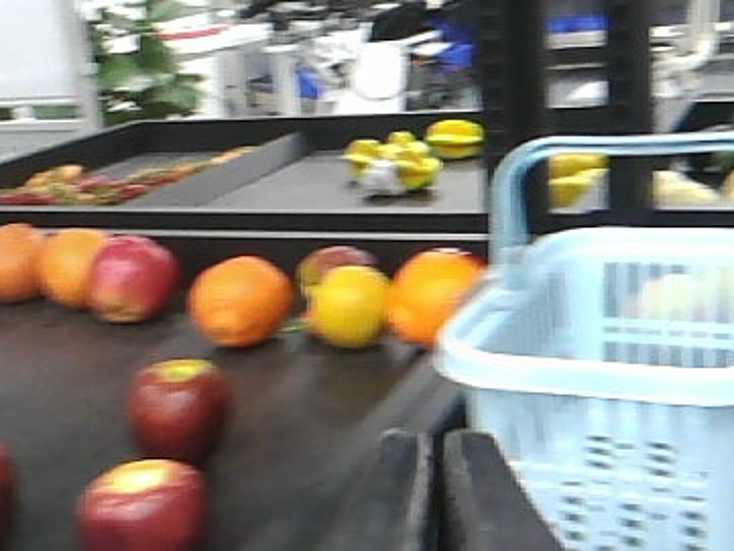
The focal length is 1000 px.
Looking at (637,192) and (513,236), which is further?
(637,192)

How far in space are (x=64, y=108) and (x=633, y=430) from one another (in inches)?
78.73

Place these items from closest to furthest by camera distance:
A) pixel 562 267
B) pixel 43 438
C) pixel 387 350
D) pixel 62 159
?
pixel 562 267 < pixel 43 438 < pixel 387 350 < pixel 62 159

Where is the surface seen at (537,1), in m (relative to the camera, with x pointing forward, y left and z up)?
(1.044, -0.179, 0.289)

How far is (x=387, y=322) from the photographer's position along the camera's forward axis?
3.229 ft

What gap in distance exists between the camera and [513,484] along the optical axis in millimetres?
101

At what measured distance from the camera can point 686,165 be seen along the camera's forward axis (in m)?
1.492

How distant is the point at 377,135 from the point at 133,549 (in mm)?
1484

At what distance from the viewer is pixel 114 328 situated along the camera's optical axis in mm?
1157

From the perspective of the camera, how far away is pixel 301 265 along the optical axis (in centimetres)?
118.6

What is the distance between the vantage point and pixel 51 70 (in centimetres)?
215.7

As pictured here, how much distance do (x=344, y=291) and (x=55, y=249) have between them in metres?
0.420

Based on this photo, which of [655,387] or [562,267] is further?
[562,267]

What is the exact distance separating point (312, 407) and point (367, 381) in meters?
0.068

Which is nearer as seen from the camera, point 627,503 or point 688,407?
point 688,407

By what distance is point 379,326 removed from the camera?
977mm

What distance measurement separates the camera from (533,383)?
1.722 ft

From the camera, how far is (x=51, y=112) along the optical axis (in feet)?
7.649

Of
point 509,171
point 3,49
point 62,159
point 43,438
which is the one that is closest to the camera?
point 509,171

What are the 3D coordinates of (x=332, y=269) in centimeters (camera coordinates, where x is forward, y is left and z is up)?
(106.8, 3.7, 0.6)

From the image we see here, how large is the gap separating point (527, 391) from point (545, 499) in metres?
0.078

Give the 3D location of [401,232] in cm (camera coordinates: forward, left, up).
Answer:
(124.3, -4.2, 5.2)

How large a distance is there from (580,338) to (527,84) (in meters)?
0.383
